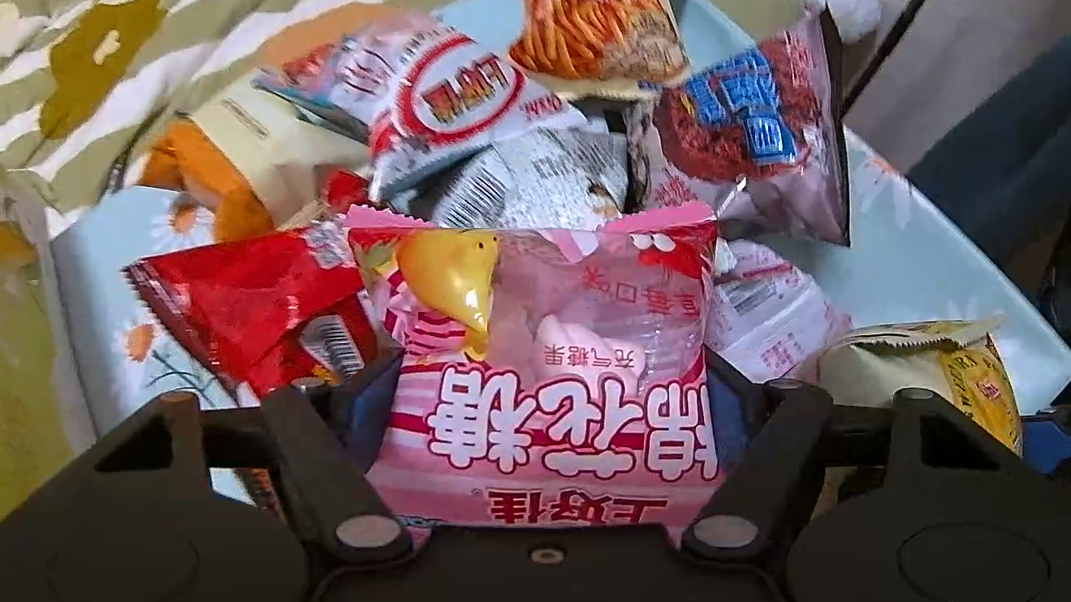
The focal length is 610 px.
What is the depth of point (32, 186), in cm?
51.8
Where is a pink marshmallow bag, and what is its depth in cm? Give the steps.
Position in the image: (579, 416)
Endpoints: (400, 372), (703, 368)
Size in the image = sqrt((703 - 400)^2 + (372 - 368)^2) = 303 px
Real size: about 6.4 cm
Depth = focal length * real size / size in the image = 610 * 6.4 / 303 = 12.9 cm
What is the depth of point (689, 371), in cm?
12.2
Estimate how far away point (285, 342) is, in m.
0.196
